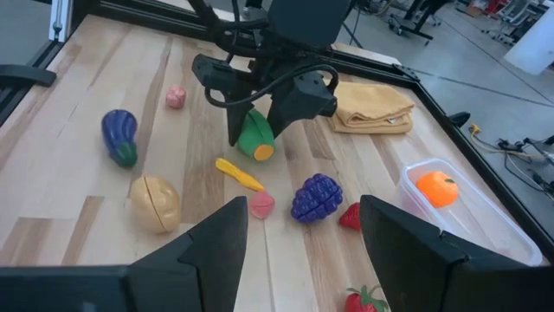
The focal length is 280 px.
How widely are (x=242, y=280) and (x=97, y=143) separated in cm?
22.1

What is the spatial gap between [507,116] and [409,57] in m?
1.324

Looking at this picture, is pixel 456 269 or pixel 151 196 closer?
pixel 456 269

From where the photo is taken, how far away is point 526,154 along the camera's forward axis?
2672 millimetres

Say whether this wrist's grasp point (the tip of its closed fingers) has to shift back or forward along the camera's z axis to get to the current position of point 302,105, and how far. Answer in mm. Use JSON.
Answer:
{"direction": "forward", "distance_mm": 182}

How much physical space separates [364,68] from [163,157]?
53.5 cm

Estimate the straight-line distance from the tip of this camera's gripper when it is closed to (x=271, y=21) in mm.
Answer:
183

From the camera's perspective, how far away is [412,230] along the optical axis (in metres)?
0.074

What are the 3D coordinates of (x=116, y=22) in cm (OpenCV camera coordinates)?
(-29.0, -24.4, 50.3)

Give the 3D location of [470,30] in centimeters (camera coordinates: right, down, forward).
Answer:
(362.0, -238.9, 524.3)

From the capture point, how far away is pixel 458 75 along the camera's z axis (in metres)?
3.723

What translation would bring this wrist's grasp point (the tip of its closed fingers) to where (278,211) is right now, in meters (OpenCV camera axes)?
(-0.010, 0.044, 0.223)

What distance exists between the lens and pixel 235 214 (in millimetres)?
87

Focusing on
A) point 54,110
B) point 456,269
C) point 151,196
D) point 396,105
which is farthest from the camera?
point 396,105

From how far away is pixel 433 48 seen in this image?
4.272 meters

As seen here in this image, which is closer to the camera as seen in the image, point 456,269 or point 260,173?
point 456,269

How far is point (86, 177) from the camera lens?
28.4 centimetres

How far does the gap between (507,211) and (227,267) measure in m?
0.578

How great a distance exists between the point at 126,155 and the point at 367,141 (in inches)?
14.71

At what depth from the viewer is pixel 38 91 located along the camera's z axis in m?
0.341

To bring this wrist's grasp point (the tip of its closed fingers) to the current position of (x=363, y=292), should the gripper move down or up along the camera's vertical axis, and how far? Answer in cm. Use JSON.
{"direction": "down", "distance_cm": 11.0}

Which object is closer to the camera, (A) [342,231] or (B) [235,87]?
(B) [235,87]

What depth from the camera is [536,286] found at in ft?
0.136

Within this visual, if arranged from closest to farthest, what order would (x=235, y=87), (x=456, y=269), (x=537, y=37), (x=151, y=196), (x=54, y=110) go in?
(x=456, y=269)
(x=151, y=196)
(x=235, y=87)
(x=54, y=110)
(x=537, y=37)

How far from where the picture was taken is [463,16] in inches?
218.56

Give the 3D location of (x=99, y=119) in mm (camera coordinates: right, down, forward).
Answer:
(-217, -47, 341)

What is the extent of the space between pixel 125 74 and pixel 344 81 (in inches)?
15.63
